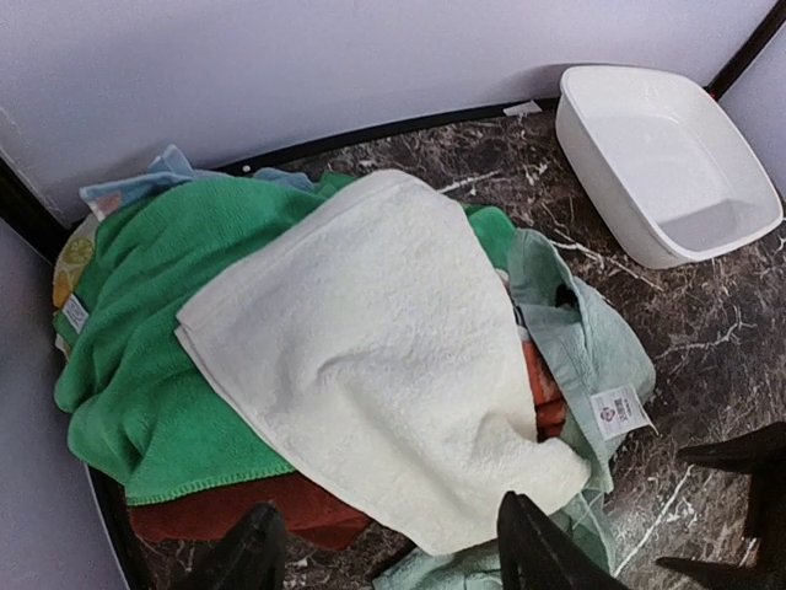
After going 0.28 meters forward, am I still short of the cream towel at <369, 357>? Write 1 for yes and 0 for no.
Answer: 0
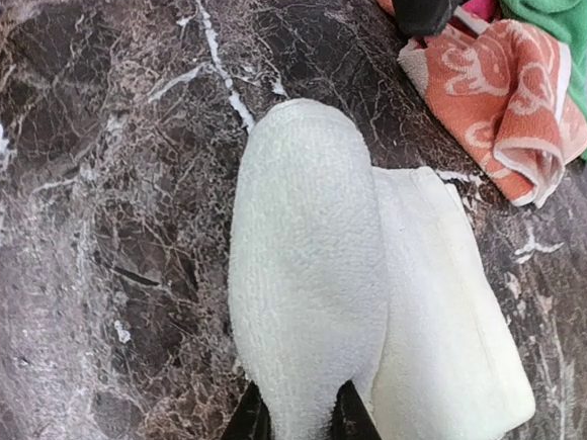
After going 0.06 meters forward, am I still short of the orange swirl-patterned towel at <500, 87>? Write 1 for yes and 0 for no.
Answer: 1
